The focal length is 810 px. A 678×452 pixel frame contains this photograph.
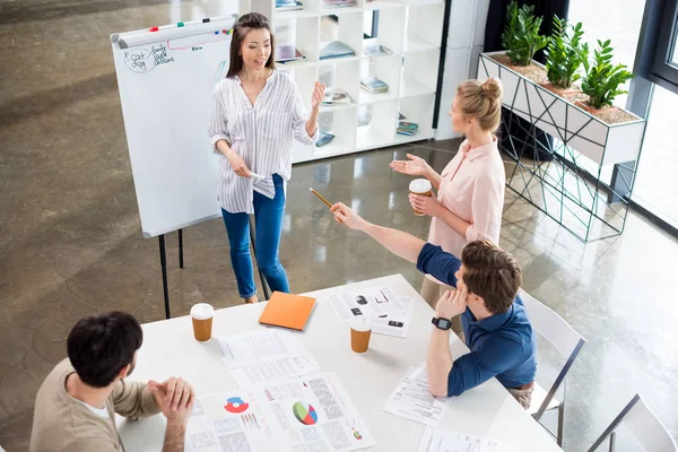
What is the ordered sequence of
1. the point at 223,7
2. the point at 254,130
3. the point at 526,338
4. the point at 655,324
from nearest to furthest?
1. the point at 526,338
2. the point at 254,130
3. the point at 655,324
4. the point at 223,7

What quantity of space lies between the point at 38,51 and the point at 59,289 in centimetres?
397

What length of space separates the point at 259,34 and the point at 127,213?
7.29ft

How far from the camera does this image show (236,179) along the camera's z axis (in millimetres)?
3732

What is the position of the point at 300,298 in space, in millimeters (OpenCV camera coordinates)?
(-150, 280, 3127)

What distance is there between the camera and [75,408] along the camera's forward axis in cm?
222

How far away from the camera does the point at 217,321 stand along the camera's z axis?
9.86 ft

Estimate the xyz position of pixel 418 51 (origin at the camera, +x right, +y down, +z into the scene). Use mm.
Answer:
(591, -1295, 6035)

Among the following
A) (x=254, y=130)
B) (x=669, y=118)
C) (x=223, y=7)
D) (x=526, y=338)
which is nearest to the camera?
(x=526, y=338)

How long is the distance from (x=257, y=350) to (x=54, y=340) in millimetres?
1695

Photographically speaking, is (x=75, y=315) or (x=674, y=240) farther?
(x=674, y=240)

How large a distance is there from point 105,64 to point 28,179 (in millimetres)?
2217

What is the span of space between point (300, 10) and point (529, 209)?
205 centimetres

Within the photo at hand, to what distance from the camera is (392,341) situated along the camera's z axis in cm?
297

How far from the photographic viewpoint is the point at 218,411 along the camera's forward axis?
260cm

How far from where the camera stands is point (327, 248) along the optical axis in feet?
16.5

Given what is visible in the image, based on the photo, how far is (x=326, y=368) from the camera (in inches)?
111

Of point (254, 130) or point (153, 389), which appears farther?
point (254, 130)

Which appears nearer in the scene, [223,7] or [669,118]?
[669,118]

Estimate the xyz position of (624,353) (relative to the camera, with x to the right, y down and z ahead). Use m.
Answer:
(1.49, 0.67, 4.26)

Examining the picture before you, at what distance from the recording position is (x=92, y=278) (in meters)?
4.62

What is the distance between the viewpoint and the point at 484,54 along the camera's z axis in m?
5.75

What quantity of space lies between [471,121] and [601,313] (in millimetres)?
1873
